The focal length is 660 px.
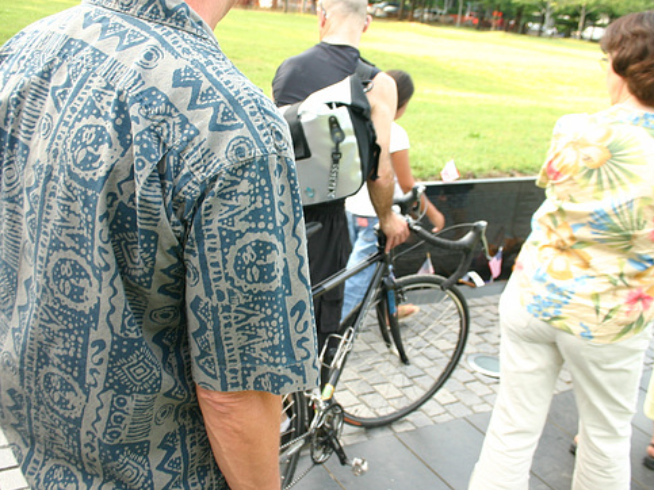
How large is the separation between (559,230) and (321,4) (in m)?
1.82

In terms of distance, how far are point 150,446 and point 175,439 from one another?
44 mm

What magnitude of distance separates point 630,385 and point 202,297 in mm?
1967

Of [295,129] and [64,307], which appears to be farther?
[295,129]

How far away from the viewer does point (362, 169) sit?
2.69m

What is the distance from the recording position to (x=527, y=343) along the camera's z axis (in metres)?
2.52

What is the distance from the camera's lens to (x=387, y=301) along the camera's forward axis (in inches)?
133

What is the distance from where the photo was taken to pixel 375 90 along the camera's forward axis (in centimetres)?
313

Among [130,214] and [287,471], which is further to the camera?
[287,471]

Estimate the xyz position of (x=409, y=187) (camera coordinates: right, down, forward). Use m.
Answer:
(0.55, -0.39, 4.42)

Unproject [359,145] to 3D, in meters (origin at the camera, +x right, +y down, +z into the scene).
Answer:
(0.13, -0.40, 2.66)

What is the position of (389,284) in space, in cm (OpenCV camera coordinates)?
(31, 20, 328)

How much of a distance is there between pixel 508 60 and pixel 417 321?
13084 mm

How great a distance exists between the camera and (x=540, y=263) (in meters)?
2.41

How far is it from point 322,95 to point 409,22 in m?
13.7

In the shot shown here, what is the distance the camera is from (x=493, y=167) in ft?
23.1

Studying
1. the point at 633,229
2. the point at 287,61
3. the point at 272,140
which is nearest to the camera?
the point at 272,140

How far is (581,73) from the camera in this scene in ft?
53.2

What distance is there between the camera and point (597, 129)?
223 centimetres

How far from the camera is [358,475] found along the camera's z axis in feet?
10.6

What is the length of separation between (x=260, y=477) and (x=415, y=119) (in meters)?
7.72

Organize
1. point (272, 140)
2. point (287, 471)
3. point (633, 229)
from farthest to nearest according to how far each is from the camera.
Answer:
point (287, 471)
point (633, 229)
point (272, 140)

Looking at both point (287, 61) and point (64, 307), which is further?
point (287, 61)
